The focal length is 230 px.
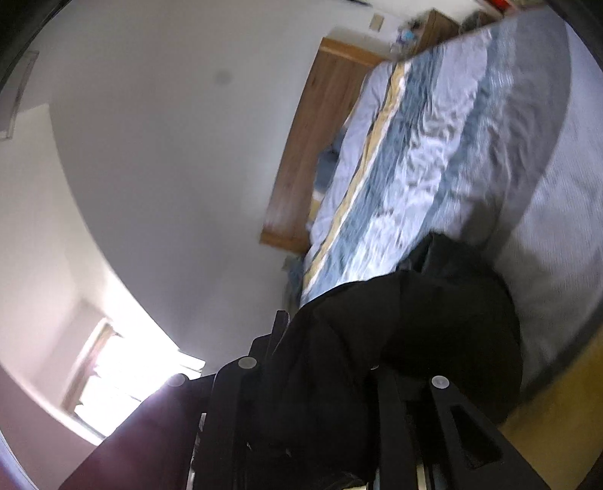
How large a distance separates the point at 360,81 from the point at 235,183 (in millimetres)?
1314

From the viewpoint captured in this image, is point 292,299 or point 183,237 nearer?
point 183,237

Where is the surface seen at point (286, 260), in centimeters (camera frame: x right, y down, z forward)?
(-15.0, 15.4, 229.3)

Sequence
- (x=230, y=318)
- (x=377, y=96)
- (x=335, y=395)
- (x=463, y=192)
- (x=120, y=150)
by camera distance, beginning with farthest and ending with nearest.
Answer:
(x=230, y=318)
(x=120, y=150)
(x=377, y=96)
(x=463, y=192)
(x=335, y=395)

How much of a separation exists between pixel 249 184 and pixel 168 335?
1386mm

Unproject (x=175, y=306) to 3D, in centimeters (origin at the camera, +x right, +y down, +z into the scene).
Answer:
(-102.4, 48.1, 165.3)

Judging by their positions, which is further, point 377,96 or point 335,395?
point 377,96

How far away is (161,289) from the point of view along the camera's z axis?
157.0cm

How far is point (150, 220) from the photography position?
62.64 inches

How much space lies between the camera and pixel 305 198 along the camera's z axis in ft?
6.203

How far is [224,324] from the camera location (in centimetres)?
182.7

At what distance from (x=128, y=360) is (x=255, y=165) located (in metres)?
1.982

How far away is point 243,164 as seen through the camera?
1.840 metres

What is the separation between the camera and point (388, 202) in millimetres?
736

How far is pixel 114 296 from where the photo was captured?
1272 millimetres

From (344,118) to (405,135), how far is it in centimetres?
95.7

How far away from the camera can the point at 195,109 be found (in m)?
1.605
